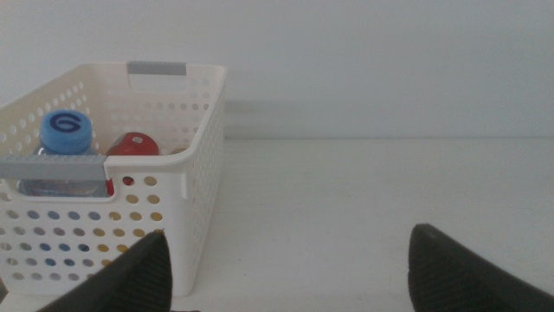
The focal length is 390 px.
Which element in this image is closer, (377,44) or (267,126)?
(377,44)

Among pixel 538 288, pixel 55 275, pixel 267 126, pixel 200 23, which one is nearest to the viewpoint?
pixel 55 275

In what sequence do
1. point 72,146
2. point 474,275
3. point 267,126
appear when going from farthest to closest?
1. point 267,126
2. point 72,146
3. point 474,275

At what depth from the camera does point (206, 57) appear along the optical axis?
0.58 m

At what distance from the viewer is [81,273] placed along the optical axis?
0.32 m

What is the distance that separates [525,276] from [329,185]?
0.774ft

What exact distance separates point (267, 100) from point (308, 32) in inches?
4.80

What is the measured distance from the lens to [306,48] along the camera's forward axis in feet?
1.92

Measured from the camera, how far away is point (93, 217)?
0.948 ft

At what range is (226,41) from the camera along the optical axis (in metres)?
0.57

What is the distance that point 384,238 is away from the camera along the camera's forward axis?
0.42 m

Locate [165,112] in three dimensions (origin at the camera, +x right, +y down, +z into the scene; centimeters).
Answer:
(-15.2, -6.0, 51.8)

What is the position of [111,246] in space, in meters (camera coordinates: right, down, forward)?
(-0.130, 0.068, 0.301)

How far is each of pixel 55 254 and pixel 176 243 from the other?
0.313 feet

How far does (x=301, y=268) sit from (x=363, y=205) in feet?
0.45

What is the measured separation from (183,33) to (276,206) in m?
0.29

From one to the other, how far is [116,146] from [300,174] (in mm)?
240

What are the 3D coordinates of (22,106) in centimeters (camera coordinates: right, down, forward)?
(-23.6, -4.7, 35.8)

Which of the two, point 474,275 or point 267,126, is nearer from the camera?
point 474,275

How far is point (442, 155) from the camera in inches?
23.78

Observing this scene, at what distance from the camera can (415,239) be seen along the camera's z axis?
11.2 cm

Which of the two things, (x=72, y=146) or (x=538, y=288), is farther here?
(x=538, y=288)

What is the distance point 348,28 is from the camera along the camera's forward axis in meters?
0.57
